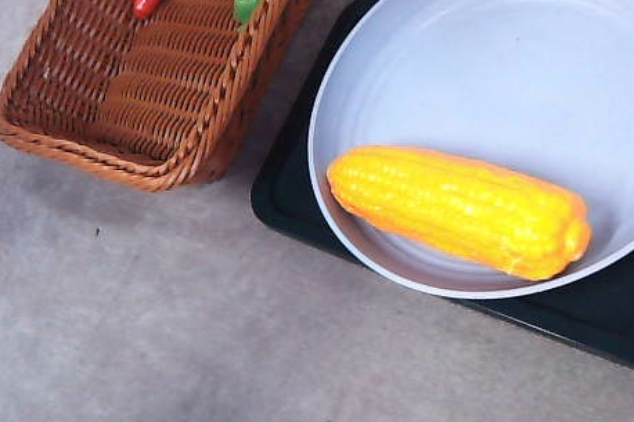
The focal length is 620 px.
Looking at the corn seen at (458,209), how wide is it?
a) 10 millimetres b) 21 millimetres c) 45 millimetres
c) 45 millimetres
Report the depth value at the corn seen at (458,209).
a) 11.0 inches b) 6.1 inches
a) 11.0 inches
